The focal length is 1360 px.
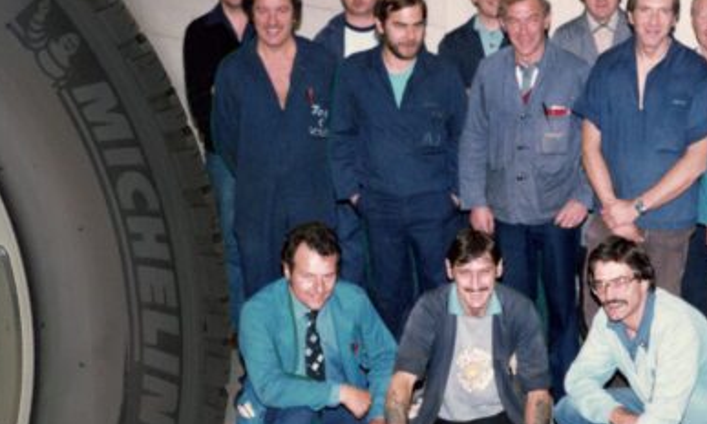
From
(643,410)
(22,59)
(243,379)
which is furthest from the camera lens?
(243,379)

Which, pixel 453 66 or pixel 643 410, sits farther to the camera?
pixel 453 66

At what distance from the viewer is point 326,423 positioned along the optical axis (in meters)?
4.83

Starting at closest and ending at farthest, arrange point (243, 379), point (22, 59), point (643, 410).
point (22, 59)
point (643, 410)
point (243, 379)

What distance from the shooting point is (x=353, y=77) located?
5.65 meters

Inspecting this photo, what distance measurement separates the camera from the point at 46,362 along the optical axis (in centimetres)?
111

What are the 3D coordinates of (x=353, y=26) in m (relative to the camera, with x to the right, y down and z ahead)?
(0.00, -0.82, 6.10)

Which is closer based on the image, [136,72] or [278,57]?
[136,72]

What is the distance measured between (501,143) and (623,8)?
82 cm

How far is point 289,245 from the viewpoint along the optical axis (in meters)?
4.83

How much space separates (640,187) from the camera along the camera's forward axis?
17.1ft

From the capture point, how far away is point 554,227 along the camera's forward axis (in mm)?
5507

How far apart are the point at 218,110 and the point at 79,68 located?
4751mm

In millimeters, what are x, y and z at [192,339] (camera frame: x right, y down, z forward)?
(-142, 112, 1214)

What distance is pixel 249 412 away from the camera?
193 inches

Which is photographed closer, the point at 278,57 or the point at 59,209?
the point at 59,209

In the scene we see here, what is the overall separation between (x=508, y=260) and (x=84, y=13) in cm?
459

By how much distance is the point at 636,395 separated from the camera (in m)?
4.69

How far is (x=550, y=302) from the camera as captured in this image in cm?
562

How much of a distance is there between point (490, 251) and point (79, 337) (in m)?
3.60

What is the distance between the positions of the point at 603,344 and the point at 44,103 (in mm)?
3723

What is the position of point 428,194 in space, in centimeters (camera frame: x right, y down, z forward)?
(31, -7, 566)

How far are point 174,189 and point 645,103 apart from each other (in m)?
4.16
